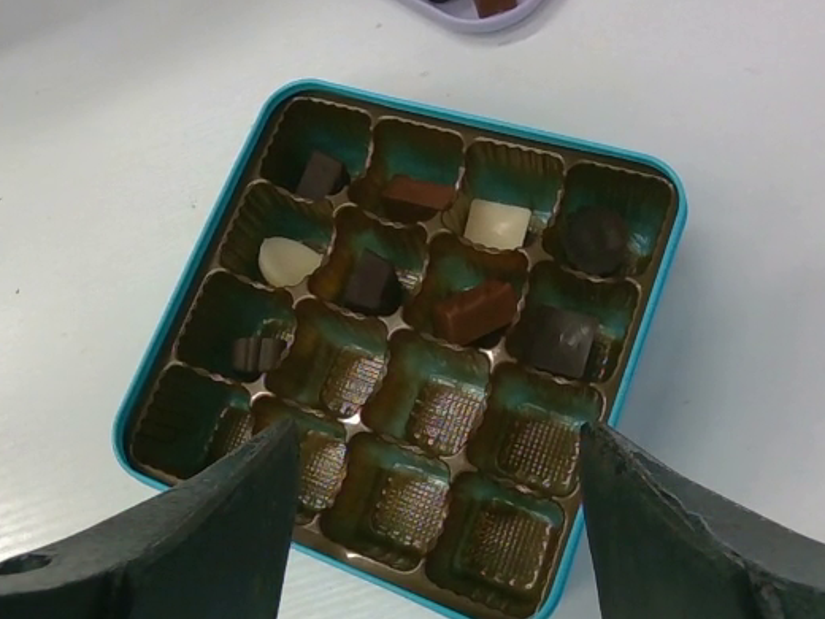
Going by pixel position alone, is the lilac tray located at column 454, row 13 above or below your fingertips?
In the shot, the lilac tray located at column 454, row 13 is above the fingertips.
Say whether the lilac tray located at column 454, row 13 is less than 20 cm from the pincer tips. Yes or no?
No
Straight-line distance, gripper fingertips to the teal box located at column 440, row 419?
Estimated at 0.145 m.
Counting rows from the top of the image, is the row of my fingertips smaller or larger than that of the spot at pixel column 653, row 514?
The row number is smaller for the fingertips.
